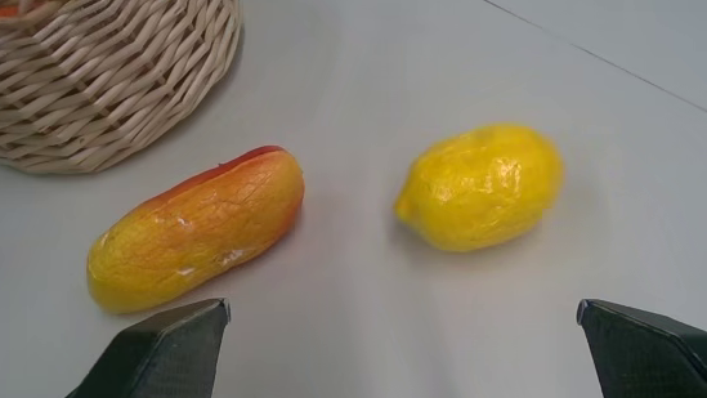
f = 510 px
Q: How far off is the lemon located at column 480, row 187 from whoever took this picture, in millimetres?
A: 212 millimetres
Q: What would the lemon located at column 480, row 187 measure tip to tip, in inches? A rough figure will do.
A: 3 inches
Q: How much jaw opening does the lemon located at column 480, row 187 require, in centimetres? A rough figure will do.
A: 5 centimetres
